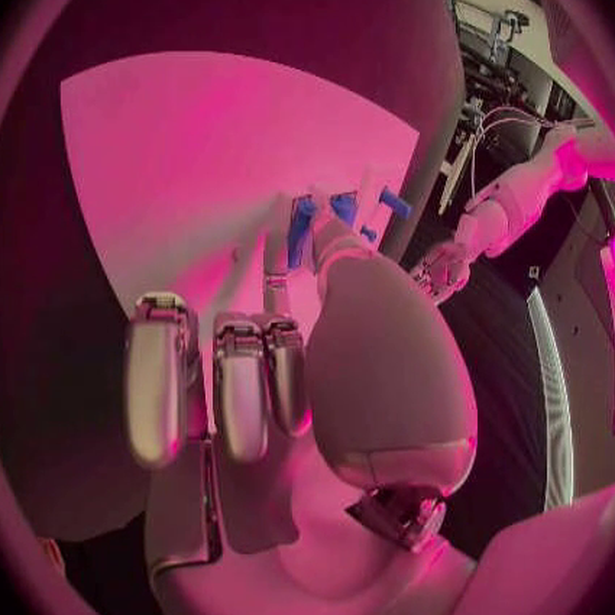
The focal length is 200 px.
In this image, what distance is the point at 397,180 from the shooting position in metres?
0.26

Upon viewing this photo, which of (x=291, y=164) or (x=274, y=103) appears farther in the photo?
(x=291, y=164)

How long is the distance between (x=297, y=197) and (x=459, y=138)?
174.8 centimetres

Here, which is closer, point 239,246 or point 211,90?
point 211,90

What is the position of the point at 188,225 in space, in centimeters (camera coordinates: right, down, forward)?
(-6.4, -3.4, 9.0)

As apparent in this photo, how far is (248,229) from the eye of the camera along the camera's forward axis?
0.402ft

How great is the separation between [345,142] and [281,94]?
77 mm

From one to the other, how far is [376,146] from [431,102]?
20.4 cm

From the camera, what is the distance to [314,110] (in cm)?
10.4

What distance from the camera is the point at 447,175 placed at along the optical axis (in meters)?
1.19

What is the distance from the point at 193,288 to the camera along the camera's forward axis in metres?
0.11

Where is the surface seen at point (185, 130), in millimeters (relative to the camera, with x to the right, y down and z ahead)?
(-55, -62, 62)

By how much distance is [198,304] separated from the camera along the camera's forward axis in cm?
12.3

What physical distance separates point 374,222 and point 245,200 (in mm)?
221

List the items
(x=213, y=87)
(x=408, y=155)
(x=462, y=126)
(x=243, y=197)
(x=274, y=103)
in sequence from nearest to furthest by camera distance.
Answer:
(x=213, y=87), (x=274, y=103), (x=243, y=197), (x=408, y=155), (x=462, y=126)

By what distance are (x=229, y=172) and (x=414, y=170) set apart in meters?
0.38

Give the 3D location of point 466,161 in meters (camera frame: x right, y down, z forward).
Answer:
(1.251, -0.897, 1.046)

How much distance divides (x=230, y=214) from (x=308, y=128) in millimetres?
71

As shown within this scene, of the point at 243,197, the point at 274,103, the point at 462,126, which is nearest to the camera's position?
the point at 274,103

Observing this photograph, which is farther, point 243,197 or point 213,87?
point 243,197

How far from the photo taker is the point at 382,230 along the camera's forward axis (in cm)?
34.0

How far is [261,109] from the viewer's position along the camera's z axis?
0.08 metres

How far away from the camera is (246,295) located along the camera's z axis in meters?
0.16
